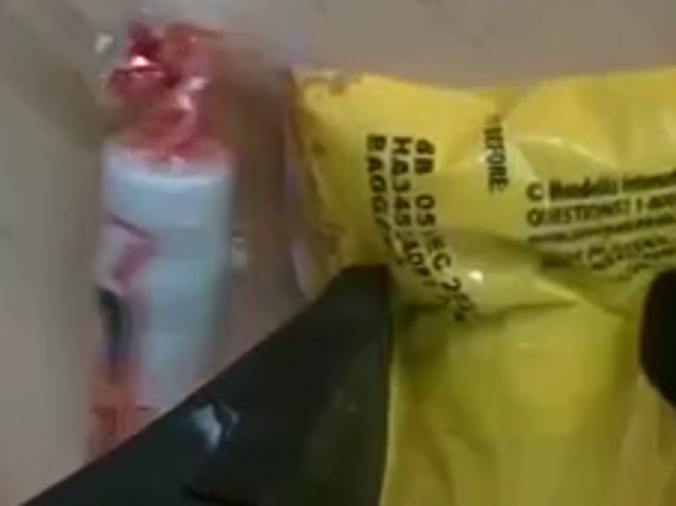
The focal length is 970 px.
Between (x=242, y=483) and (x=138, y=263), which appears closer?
(x=242, y=483)

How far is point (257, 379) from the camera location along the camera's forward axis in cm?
7.9

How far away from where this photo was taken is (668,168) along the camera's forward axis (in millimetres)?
91

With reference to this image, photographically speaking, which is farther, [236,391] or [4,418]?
[4,418]

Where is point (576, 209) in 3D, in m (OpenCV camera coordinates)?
(0.023, -0.004, 0.093)

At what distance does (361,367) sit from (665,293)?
3.6 cm

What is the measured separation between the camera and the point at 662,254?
0.315 ft

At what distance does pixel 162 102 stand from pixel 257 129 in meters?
0.010

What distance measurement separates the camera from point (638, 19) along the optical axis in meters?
0.096

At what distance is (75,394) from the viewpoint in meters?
0.118

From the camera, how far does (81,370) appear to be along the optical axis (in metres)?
0.117

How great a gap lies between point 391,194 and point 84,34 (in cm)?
3.7

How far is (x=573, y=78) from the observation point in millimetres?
97

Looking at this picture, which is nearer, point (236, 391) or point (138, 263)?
point (236, 391)

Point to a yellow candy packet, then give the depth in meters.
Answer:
(591, 224), 0.094 meters

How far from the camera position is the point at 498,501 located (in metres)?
0.104

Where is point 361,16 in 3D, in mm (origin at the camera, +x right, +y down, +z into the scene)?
(3, -25, 99)
